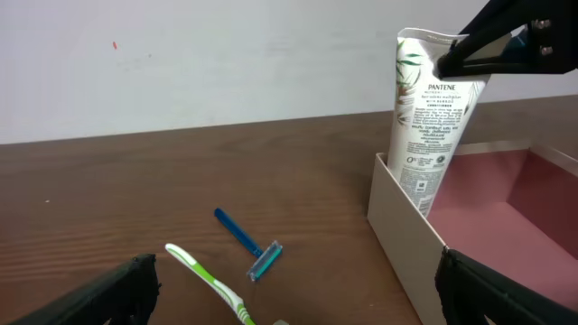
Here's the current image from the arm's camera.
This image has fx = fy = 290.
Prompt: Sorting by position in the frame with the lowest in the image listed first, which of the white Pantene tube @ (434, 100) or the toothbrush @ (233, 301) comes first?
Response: the toothbrush

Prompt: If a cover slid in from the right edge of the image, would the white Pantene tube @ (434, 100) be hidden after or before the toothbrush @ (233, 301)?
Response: before

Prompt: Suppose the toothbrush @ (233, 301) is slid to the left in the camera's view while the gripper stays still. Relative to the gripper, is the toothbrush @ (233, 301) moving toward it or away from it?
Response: away from it

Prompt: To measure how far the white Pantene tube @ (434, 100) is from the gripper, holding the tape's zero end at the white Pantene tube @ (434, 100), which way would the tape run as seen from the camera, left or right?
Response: left

